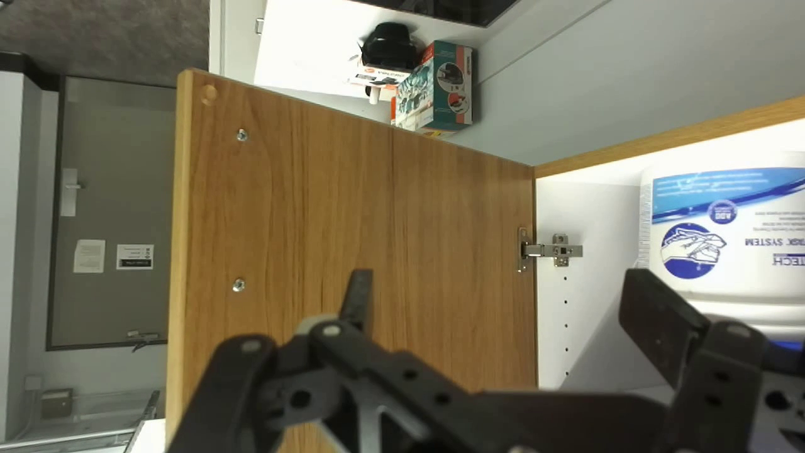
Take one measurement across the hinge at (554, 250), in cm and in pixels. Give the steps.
True size: about 7.6 cm
Edge pixels: (517, 250), (582, 250)
Size in pixels = 582 - 517 = 65 px
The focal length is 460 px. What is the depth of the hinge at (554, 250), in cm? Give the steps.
Distance from the camera = focal length * true size / size in pixels = 460 * 7.6 / 65 = 53.8 cm
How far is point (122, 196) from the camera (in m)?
4.01
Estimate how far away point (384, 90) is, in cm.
157.1
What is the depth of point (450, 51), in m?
1.34
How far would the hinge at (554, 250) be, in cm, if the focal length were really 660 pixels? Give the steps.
Distance from the camera = focal length * true size / size in pixels = 660 * 7.6 / 65 = 77.2 cm
